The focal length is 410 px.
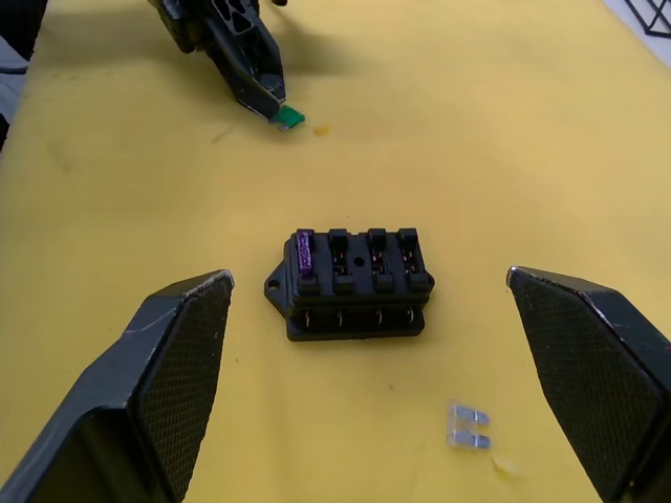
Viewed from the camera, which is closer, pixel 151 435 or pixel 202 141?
pixel 151 435

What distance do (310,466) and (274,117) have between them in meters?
0.20

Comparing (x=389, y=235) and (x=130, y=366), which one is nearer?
(x=130, y=366)

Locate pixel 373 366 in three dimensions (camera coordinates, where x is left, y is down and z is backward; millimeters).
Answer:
(-18, 55, -191)

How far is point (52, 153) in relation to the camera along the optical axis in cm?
24.7

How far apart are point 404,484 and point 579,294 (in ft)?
0.40

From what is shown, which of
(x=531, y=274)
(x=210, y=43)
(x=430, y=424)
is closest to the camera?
(x=531, y=274)

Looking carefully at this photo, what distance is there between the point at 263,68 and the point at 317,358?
17.5 cm

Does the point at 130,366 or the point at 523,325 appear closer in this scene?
the point at 130,366

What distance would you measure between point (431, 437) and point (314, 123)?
0.20m

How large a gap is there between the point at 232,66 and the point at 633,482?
25.8cm

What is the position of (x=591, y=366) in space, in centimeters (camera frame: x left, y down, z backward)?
(-4.5, 2.1, -7.2)

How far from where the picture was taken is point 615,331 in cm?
6.7

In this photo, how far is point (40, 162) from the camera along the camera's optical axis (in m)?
0.24

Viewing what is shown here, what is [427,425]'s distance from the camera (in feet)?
0.57

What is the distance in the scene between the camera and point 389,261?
19.3cm

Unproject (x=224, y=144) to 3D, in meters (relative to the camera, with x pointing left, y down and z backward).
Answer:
(0.069, -0.064, -0.257)

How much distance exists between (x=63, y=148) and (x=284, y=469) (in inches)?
8.94

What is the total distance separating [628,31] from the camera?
1.247 ft

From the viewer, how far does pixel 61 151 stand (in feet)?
0.82

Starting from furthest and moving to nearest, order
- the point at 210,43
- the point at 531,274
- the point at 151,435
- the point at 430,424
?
the point at 210,43
the point at 430,424
the point at 531,274
the point at 151,435

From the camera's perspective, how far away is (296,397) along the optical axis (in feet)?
0.59

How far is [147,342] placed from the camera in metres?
0.07
